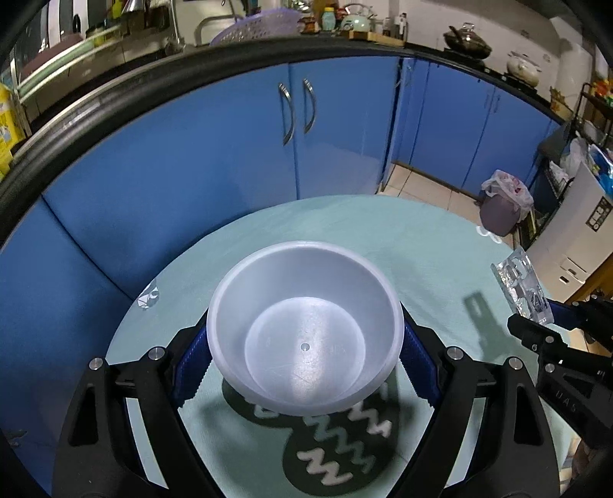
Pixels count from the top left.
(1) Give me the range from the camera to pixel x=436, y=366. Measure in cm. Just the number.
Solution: 6.5
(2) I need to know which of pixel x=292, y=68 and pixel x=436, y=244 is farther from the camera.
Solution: pixel x=292, y=68
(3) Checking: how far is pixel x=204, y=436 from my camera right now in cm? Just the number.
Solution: 12.7
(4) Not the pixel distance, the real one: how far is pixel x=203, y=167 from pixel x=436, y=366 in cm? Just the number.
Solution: 29.8
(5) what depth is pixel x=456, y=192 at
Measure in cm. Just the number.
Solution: 125.6
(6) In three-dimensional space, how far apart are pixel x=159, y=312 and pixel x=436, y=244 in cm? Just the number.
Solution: 30.9
